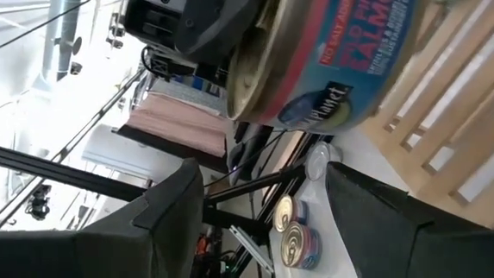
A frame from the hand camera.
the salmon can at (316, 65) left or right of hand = right
